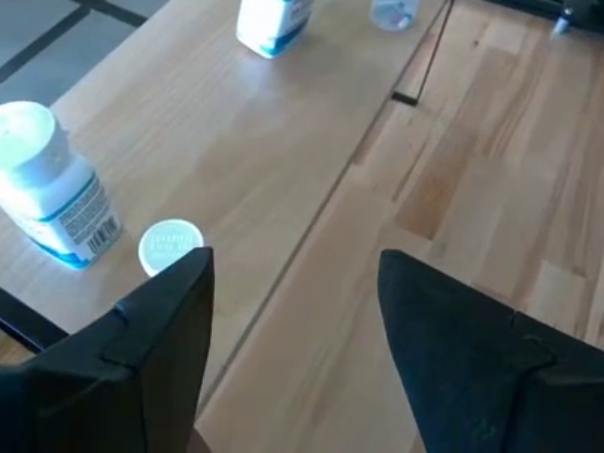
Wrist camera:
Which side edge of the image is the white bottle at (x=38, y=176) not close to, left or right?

right

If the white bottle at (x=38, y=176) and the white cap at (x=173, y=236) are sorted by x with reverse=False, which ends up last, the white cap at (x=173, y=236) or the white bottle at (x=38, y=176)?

the white cap

